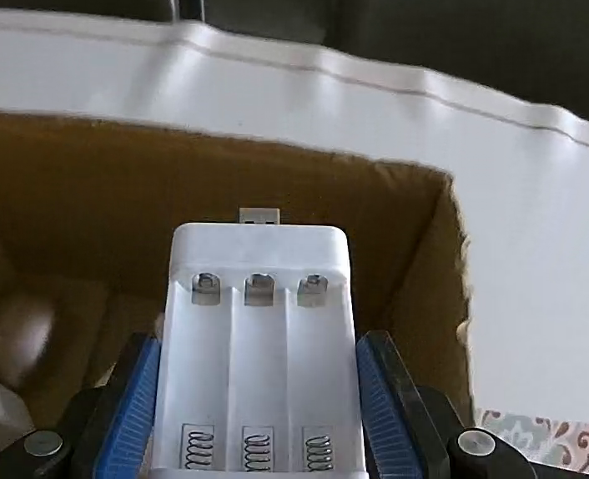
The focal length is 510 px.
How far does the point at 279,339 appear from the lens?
12.5 centimetres

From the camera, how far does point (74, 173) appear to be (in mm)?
205

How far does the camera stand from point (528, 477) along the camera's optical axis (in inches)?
2.67

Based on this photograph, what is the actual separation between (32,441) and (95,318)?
23.0cm

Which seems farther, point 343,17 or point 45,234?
point 343,17

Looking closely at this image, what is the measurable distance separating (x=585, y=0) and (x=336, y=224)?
0.522 m

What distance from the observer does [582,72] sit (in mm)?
542

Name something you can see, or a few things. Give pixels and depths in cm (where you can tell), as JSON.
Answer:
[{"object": "box", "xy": [451, 274], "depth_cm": 16.5}, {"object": "white three-slot battery charger", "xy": [259, 374], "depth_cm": 11.9}, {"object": "USB plug", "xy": [261, 215]}]

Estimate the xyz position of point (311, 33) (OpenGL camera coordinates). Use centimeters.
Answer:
(6.4, 68.4, -162.3)

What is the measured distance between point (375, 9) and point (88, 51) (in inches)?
13.48

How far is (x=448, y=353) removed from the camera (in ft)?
0.508

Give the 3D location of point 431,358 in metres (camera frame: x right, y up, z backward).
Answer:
(0.047, -0.041, -0.170)

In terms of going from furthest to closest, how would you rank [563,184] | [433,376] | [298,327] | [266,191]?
[563,184] > [266,191] > [433,376] > [298,327]

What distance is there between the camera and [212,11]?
5.486ft

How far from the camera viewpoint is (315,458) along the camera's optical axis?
0.346 feet

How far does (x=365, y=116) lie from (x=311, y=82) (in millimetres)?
59

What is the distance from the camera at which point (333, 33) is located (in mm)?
632

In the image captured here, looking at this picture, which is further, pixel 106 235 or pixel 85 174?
pixel 106 235
